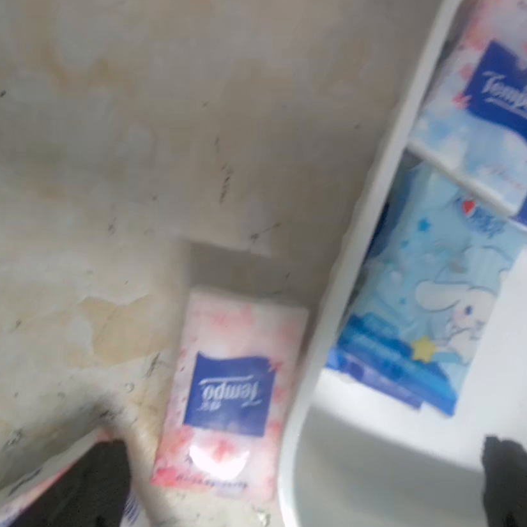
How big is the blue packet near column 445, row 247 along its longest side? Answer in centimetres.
7.1
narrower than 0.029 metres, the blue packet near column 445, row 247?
Nope.
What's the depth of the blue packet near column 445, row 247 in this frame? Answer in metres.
0.155
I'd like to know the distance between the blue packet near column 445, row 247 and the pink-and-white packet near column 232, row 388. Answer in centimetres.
9.9
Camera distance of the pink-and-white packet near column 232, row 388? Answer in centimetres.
17.4
